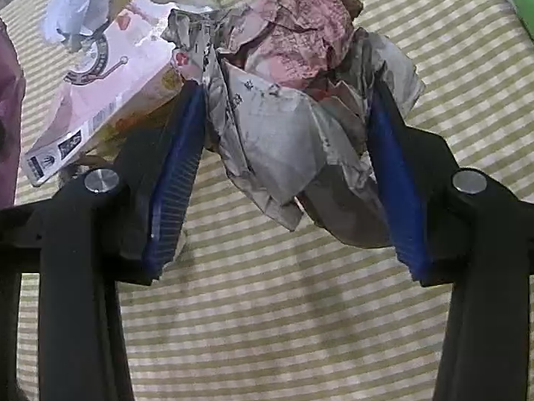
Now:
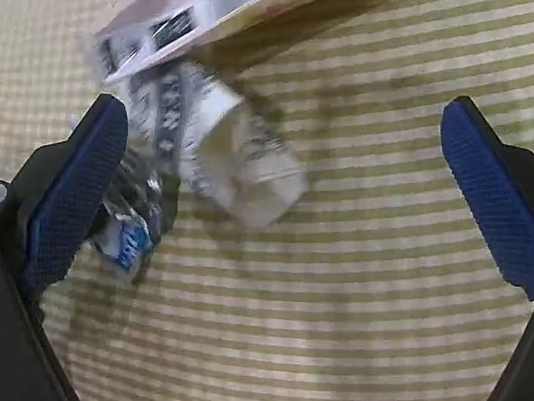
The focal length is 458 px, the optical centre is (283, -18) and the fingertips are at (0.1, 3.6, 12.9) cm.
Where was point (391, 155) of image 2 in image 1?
[238, 208]
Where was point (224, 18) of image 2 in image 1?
[96, 132]
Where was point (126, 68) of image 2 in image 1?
[47, 173]
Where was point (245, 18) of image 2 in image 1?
[106, 131]
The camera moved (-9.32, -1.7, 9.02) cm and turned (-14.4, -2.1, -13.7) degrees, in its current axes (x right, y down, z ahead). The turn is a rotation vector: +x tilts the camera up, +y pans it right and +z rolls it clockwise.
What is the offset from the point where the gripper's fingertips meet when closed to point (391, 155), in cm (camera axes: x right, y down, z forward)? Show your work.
Same point in image 1: (238, 208)
Lens distortion: too large to triangulate
Estimated depth ≈ 19.8 cm
Right of the camera ≈ 5.0 cm
Down from the camera ≈ 8.0 cm
From the fingertips = (right, down, depth) - fingertips = (5.0, 8.0, 19.8) - (0.1, 3.6, 12.9) = (4.9, 4.4, 6.9) cm
Is that point where the fingertips would close? no
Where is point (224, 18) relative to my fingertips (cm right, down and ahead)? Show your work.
Same point in image 1: (96, 132)
Lens distortion: too large to triangulate
Estimated depth ≈ 18.1 cm
Right of the camera = (x - centre x) × depth / focal length = (224 - 283) × 18.1 / 458 = -2.3 cm
Down from the camera = (y - centre y) × depth / focal length = (18 - (-18)) × 18.1 / 458 = 1.4 cm
From the fingertips = (right, down, depth) - fingertips = (-2.3, 1.4, 18.1) - (0.1, 3.6, 12.9) = (-2.4, -2.2, 5.2) cm
Is that point where the fingertips would close? no
